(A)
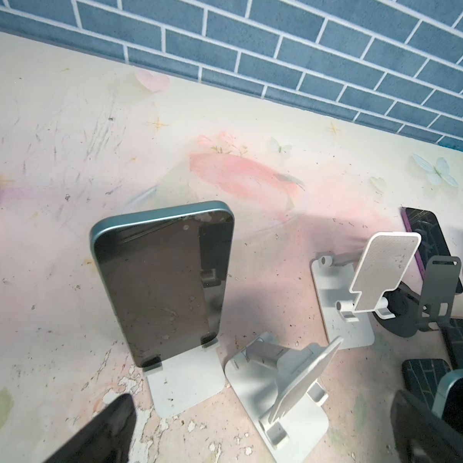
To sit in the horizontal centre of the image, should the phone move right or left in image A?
right

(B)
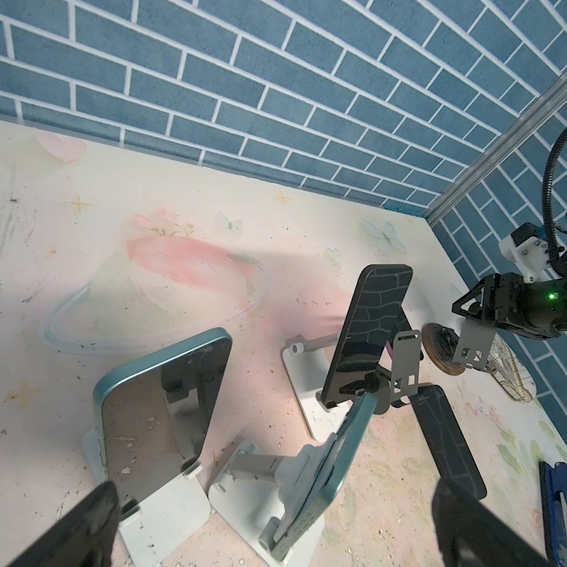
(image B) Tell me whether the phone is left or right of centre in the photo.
right

